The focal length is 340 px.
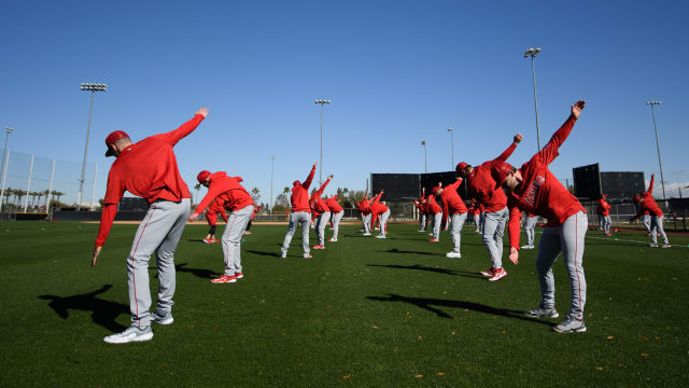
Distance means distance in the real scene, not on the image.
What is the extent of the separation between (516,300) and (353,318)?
2.59 m

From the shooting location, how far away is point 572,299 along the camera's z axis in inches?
149

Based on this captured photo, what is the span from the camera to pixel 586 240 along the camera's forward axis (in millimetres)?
15625

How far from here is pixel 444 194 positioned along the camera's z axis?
31.9 feet

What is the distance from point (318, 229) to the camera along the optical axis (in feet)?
44.3

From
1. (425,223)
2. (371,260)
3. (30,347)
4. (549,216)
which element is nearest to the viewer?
(30,347)

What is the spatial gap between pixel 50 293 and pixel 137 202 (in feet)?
206

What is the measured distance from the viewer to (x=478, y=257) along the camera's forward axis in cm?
1024

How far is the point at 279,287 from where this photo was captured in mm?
6051

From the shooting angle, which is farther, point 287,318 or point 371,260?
point 371,260

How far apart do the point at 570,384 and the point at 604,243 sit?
48.9ft

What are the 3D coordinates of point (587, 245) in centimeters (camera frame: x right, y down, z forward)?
(948, 200, 1345)

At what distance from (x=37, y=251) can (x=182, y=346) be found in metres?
11.3

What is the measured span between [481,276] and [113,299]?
21.7 feet

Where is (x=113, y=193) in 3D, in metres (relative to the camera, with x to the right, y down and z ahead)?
(-2.32, -0.01, 3.47)

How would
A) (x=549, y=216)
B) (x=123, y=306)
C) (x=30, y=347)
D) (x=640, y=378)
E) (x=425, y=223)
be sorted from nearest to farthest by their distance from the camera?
(x=640, y=378)
(x=30, y=347)
(x=549, y=216)
(x=123, y=306)
(x=425, y=223)

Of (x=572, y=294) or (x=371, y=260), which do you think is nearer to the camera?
(x=572, y=294)

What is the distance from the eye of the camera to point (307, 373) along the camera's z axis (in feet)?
9.11

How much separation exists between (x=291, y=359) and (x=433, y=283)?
3889 millimetres

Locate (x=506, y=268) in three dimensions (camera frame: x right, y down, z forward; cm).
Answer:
(381, 176, 809)

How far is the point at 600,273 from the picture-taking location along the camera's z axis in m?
7.27

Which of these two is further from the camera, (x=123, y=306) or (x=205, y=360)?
(x=123, y=306)

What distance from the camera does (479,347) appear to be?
3.31 m
